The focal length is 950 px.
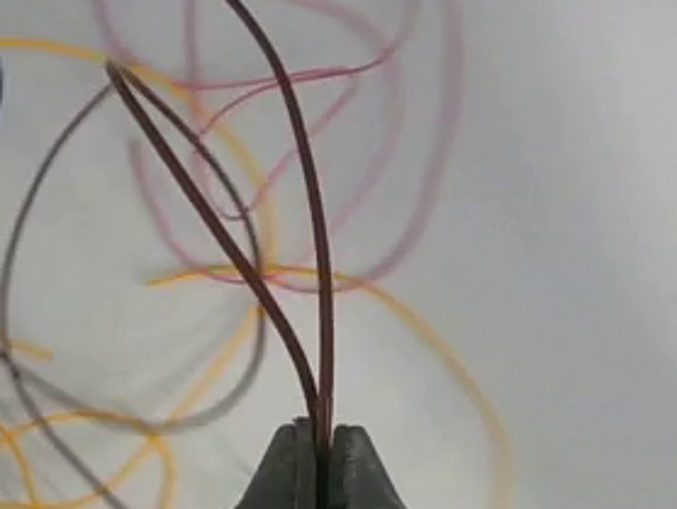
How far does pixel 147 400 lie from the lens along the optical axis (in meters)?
0.31

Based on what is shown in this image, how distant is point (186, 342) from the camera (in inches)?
12.30

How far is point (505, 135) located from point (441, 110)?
2.5 centimetres

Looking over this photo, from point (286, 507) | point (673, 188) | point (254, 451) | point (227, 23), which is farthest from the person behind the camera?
point (673, 188)

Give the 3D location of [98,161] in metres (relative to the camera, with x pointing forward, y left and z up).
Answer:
(0.298, 0.074, 0.028)

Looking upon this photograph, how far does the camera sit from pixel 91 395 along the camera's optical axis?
0.31 m

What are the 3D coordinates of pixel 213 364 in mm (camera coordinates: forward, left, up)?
(316, 42, -37)

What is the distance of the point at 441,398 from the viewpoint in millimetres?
341

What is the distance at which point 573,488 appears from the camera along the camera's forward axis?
1.184 feet

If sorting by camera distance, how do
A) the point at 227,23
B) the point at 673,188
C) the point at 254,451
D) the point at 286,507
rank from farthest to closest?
the point at 673,188, the point at 254,451, the point at 227,23, the point at 286,507

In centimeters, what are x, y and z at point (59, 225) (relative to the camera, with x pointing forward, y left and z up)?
(29.7, 8.7, 0.9)

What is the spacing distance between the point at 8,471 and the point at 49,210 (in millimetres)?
85

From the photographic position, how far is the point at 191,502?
320mm

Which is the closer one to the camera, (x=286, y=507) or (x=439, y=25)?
(x=286, y=507)

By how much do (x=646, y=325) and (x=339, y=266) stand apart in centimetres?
12.4

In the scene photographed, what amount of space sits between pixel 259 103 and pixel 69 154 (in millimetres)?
62

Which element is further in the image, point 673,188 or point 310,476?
point 673,188

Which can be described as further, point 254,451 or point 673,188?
point 673,188

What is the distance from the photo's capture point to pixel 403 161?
325 millimetres

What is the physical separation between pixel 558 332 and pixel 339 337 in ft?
0.28

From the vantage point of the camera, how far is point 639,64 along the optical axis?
13.56 inches

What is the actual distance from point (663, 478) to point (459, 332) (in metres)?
0.11

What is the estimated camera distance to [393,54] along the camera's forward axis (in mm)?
319
